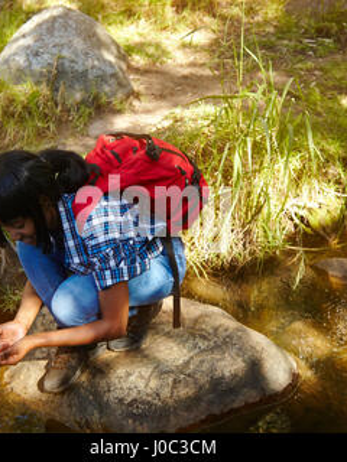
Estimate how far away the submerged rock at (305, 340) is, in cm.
277.3
